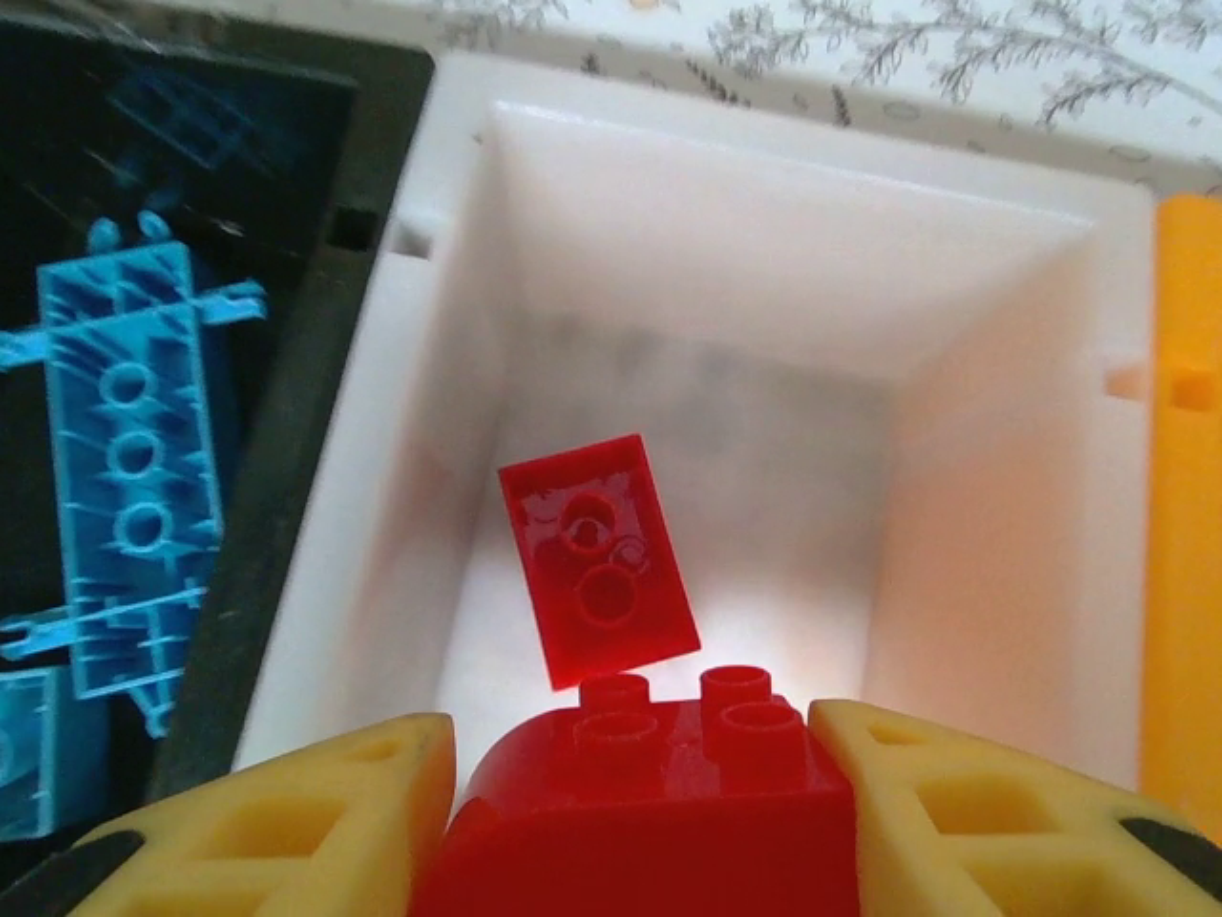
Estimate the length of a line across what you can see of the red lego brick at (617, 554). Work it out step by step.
Real size ≈ 3.0 cm
Opposite edges: (527, 579), (669, 540)
Apparent size = √((669 - 527)² + (579 - 540)²) = 147 px
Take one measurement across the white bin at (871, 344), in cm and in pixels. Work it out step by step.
Real size ≈ 12.1 cm
Opposite edges: (336, 410), (1145, 465)
Apparent size = √((1145 - 336)² + (465 - 410)²) = 811 px
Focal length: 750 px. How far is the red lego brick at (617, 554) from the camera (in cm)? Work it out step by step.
Depth = focal length · real size / apparent size = 750 · 3.0 / 147 = 15.3 cm
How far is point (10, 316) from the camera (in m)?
0.18
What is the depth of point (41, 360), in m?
0.18
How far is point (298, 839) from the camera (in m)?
0.07
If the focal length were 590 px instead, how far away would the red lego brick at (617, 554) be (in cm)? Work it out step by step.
Depth = focal length · real size / apparent size = 590 · 3.0 / 147 = 12.0 cm
